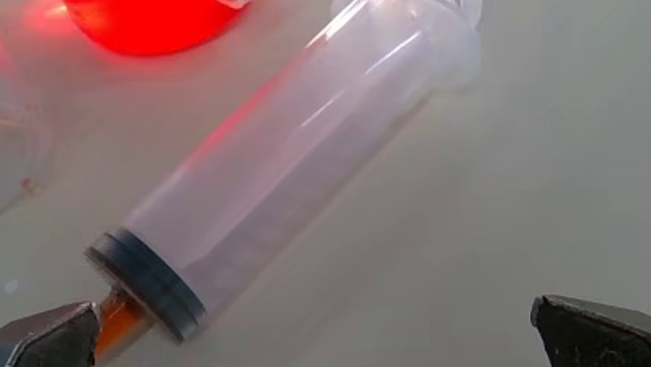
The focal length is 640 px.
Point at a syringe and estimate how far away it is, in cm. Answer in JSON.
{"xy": [184, 255], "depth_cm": 16.8}
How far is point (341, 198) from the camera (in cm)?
18.6
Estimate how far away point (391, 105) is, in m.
0.197
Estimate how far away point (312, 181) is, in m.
0.187
